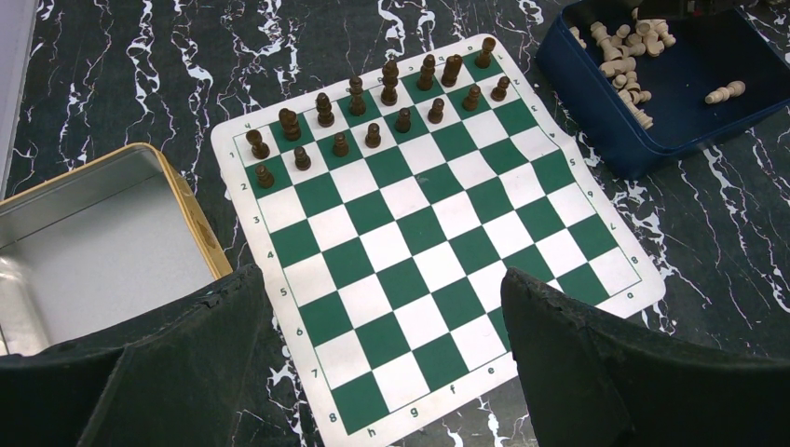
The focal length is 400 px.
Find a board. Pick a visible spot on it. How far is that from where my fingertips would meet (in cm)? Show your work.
Where the fingertips would meet: pixel (381, 275), depth ≈ 14.9 cm
Board: pixel (388, 232), depth ≈ 37.4 cm
Ahead = object depth − fingertip depth = 37.4 − 14.9 = 22.5 cm
Right of the fingertips ≈ 0.3 cm
Down from the fingertips ≈ -1.3 cm
Straight-line distance = √(ahead² + right² + down²) = √(22.5² + 0.3² + (-1.3)²) = 22.5 cm
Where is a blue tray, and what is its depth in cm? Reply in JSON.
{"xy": [719, 53], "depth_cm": 44.0}
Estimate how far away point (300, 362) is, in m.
0.33
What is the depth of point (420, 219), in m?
0.38
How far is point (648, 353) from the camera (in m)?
0.07
